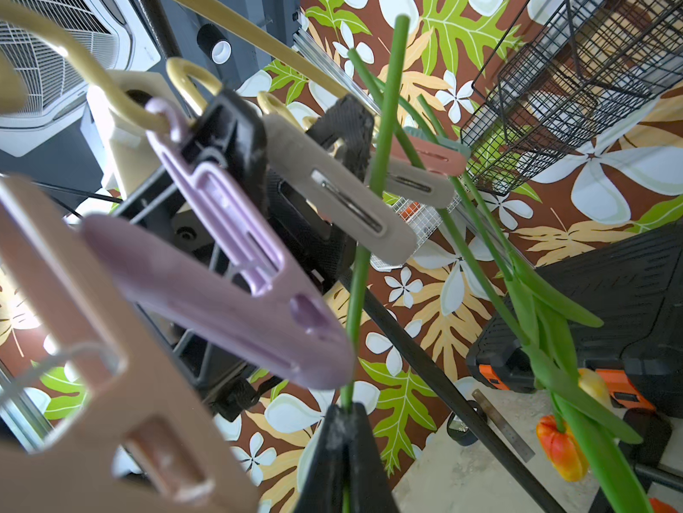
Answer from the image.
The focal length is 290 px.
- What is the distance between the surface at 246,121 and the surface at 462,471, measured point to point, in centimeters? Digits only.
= 61.9
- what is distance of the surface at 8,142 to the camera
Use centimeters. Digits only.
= 147.0
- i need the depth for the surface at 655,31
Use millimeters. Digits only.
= 323
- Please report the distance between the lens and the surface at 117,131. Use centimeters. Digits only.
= 13.0
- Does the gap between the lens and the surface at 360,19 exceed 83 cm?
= No
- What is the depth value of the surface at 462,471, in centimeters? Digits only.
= 50.0
